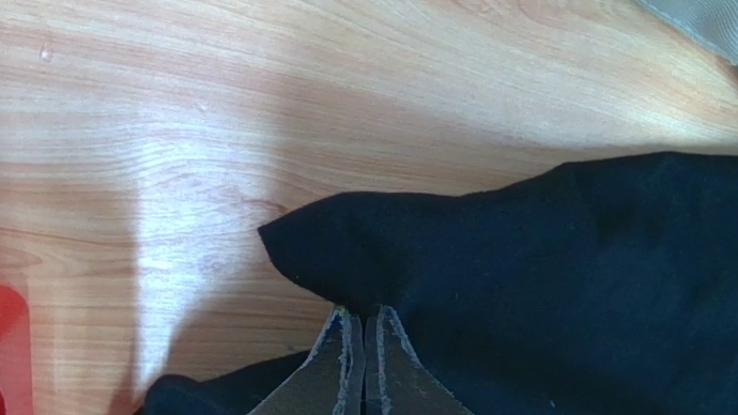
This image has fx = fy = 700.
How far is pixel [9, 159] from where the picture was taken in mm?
185 mm

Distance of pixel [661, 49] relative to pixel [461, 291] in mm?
89 mm

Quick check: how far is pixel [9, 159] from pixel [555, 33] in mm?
152 mm

